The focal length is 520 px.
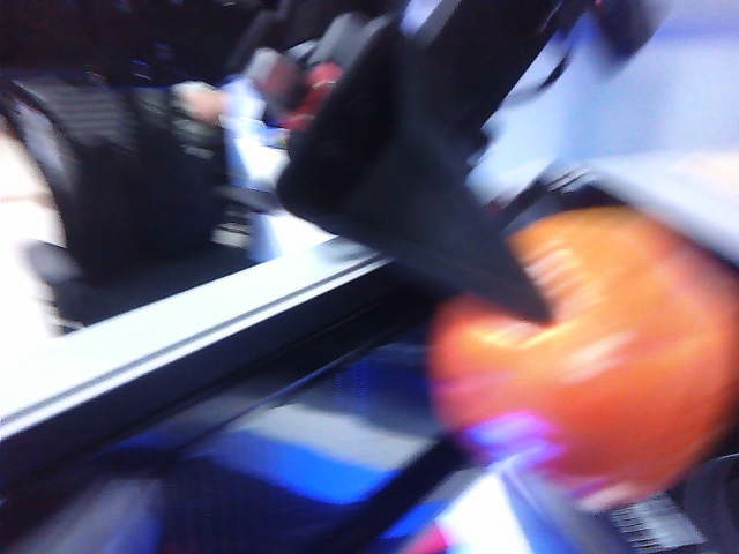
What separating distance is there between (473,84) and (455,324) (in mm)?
106

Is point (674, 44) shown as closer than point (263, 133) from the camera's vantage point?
No

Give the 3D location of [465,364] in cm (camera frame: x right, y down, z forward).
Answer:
(2.2, 2.1, 12.7)

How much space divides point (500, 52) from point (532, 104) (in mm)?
331

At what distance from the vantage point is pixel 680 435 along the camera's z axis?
110 millimetres

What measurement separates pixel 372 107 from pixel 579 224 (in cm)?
6.5

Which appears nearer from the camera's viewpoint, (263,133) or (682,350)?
(682,350)

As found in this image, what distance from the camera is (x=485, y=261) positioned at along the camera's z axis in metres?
0.129

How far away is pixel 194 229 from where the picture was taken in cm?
96.2

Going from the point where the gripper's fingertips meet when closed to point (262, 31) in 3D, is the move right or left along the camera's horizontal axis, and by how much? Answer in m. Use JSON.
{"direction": "left", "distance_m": 0.043}

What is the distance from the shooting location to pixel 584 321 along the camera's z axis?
0.381ft

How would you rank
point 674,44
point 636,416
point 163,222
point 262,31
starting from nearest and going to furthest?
point 636,416, point 262,31, point 674,44, point 163,222

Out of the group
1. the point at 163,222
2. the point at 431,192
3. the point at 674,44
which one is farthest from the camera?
the point at 163,222

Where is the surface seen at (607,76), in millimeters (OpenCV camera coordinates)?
(224, -192, 509)

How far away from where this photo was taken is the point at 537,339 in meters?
0.117

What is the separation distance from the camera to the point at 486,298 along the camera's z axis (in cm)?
12.6

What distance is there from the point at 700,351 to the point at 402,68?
100 mm

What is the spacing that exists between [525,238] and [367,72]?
0.062 meters

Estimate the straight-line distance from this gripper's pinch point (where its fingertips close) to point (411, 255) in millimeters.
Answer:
61

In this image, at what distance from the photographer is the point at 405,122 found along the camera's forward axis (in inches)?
5.55

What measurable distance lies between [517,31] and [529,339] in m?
0.121

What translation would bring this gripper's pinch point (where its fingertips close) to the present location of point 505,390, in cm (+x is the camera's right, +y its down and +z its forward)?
(3.8, -1.1, 2.4)

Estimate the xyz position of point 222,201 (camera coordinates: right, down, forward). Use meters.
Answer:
(-0.279, -0.134, 0.953)

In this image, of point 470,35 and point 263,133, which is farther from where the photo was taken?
point 263,133

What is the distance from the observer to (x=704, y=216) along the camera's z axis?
10.78 inches

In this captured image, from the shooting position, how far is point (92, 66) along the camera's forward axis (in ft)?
0.796
